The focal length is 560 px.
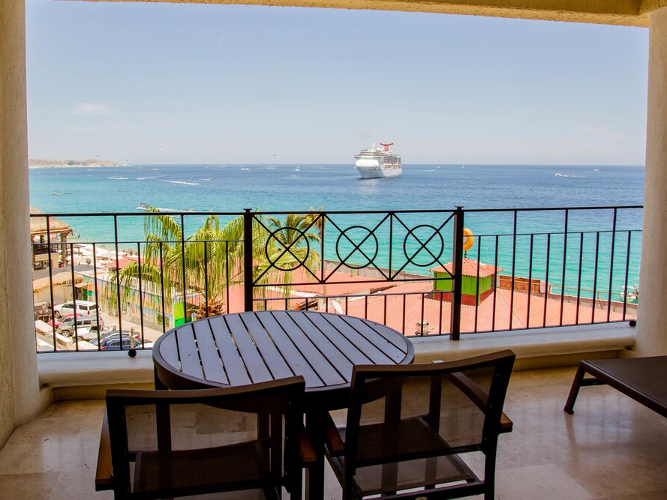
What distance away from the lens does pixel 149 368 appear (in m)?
3.21

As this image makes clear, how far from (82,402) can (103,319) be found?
18.2 metres

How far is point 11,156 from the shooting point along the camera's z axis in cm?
275

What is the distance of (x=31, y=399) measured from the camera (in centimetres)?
298

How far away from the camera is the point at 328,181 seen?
45.3 metres

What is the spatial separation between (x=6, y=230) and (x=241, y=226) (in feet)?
17.5

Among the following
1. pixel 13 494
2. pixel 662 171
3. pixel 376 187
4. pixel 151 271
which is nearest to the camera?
pixel 13 494

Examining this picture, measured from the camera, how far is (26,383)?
9.62ft

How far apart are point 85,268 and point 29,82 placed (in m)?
25.6

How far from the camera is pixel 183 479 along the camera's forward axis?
1.43 m

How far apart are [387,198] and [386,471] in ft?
133

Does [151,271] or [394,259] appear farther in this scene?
[394,259]

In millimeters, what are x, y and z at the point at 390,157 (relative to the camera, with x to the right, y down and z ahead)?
(4468, -7213, 43294)

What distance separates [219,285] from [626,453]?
7.47 m

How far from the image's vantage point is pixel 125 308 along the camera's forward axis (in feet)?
51.8

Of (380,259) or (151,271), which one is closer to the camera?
(151,271)

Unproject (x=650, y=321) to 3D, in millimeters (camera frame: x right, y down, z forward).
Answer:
(2111, 474, 3633)

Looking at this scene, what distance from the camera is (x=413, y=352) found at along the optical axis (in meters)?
2.09

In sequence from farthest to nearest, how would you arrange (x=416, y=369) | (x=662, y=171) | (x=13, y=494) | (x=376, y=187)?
1. (x=376, y=187)
2. (x=662, y=171)
3. (x=13, y=494)
4. (x=416, y=369)

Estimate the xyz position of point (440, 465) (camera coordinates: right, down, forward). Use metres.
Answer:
(0.33, 0.65, 1.68)

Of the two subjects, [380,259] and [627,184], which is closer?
[380,259]

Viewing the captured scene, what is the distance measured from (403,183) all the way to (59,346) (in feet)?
106

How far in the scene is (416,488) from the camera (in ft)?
5.72
